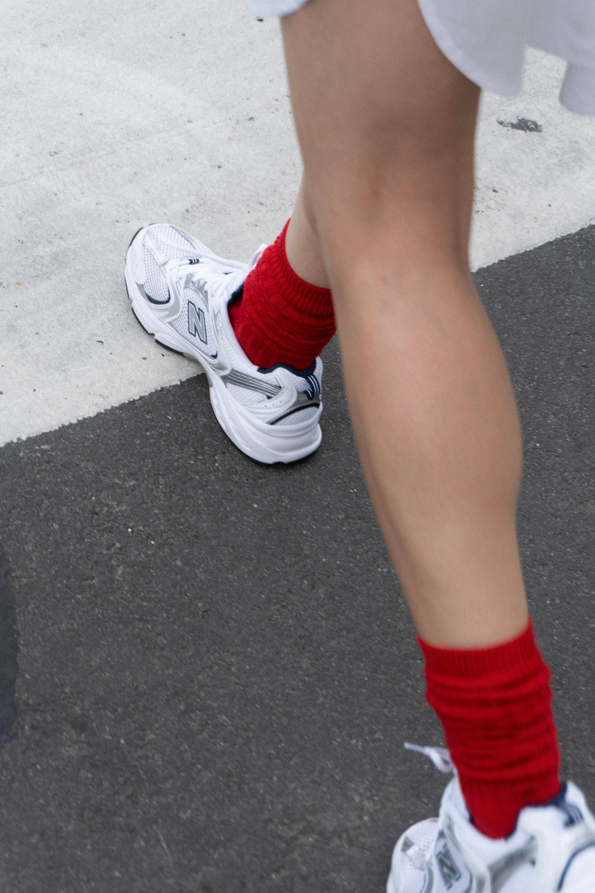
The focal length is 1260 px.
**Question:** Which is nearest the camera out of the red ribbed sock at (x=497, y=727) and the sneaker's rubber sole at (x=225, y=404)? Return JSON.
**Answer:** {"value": "red ribbed sock"}

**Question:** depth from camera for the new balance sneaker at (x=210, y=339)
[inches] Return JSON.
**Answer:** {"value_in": 46.4}

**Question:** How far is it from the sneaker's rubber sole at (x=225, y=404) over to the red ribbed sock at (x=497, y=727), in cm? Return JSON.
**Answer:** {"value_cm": 49.3}

